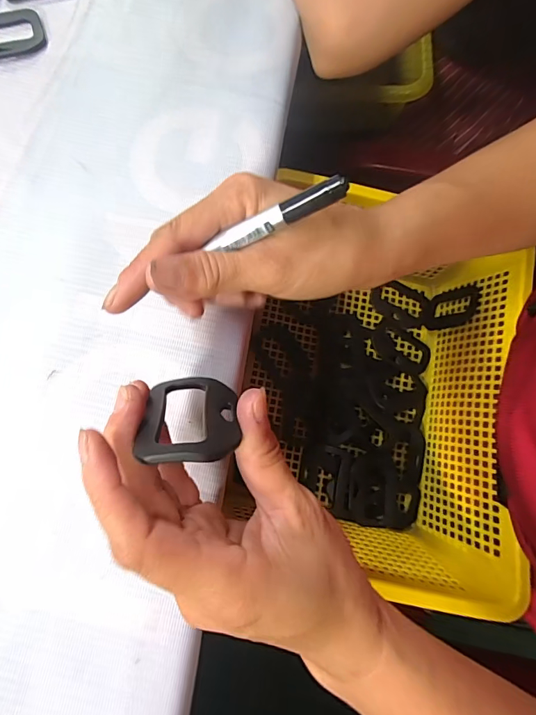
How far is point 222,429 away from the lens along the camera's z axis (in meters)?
0.167

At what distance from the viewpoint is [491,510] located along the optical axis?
362mm

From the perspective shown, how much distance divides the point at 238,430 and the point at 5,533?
14.1 cm

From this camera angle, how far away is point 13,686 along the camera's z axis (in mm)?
194

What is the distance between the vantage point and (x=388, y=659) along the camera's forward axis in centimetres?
18.9

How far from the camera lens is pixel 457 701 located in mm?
203

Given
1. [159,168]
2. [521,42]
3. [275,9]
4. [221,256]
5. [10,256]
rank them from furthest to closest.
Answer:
[521,42] > [275,9] > [159,168] > [10,256] > [221,256]

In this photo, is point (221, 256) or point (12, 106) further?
point (12, 106)

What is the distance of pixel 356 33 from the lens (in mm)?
284

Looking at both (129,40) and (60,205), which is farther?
(129,40)

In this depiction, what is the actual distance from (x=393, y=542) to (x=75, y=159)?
15.58 inches

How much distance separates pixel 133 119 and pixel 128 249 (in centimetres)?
10.1

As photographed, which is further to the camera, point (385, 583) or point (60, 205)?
point (385, 583)

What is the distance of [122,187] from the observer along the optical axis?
24.7cm

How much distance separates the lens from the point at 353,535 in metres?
0.386

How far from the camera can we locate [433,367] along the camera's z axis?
443 millimetres

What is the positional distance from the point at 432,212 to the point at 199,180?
0.141 m

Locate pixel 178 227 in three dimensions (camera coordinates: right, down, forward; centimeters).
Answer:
(-4.0, -5.7, 16.9)

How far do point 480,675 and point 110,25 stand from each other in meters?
0.457

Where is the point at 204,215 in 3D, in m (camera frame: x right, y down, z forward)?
(-0.029, -0.063, 0.172)

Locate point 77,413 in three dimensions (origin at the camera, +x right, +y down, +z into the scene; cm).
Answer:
(-10.8, 3.0, 22.0)

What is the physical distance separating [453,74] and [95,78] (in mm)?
478

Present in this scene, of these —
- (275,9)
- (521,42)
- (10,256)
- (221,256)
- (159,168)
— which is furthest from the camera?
(521,42)
